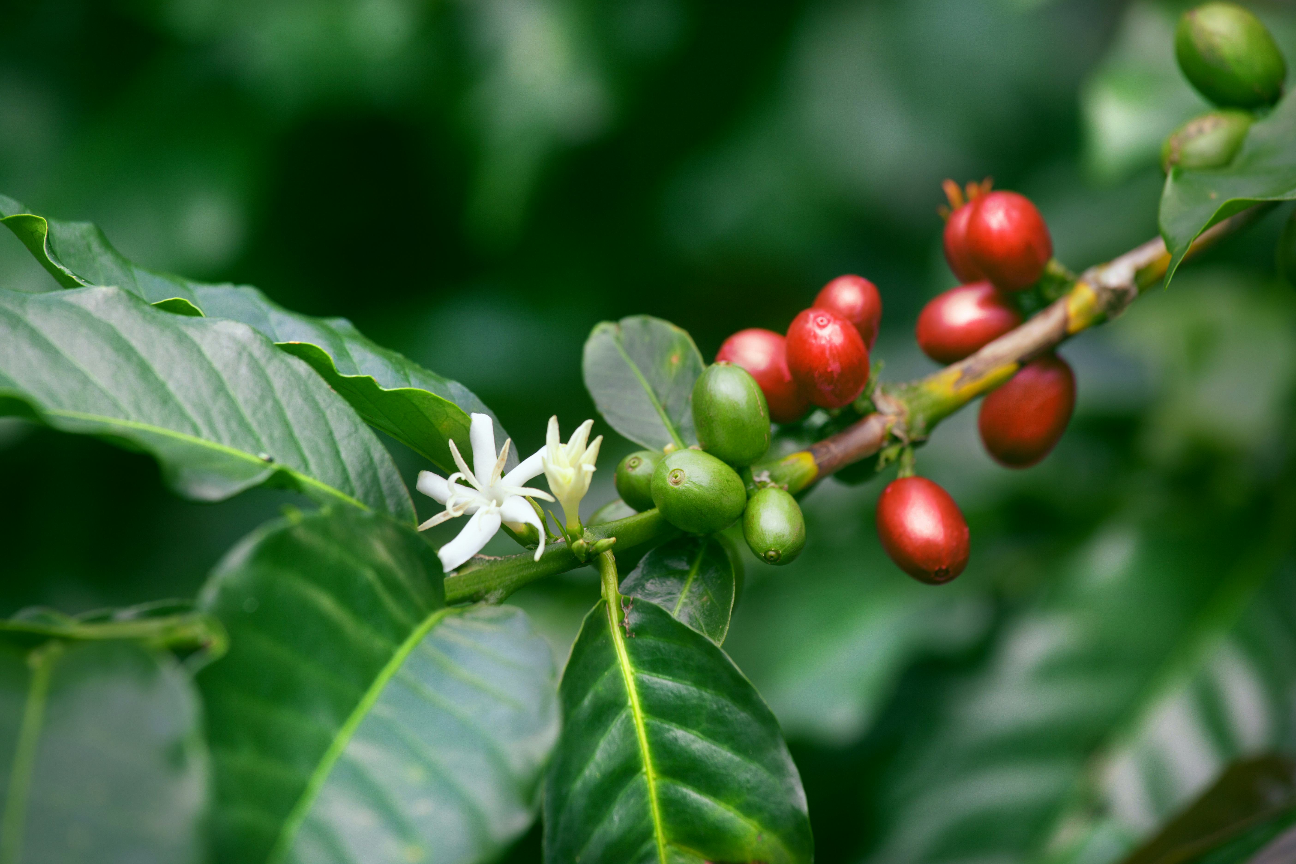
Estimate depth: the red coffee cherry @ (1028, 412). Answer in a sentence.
The camera is separated from the red coffee cherry @ (1028, 412) by 182 millimetres.
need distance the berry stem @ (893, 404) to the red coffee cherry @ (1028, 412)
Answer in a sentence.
The berry stem @ (893, 404) and the red coffee cherry @ (1028, 412) sit about 23 millimetres from each other.
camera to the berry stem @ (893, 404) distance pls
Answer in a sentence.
The berry stem @ (893, 404) appears at a camera distance of 174 millimetres.
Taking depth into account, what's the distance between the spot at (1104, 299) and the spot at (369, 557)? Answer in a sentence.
In the real scene, the spot at (1104, 299) and the spot at (369, 557) are separated by 111 millimetres, point to point.
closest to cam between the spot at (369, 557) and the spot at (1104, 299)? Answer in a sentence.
Between the spot at (369, 557) and the spot at (1104, 299), the one that comes first in depth is the spot at (369, 557).
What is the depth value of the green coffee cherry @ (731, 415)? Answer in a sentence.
From where the picture was taken, the green coffee cherry @ (731, 415) is about 154 millimetres away.
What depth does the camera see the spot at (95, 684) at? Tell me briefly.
The camera depth at the spot at (95, 684) is 123 millimetres.
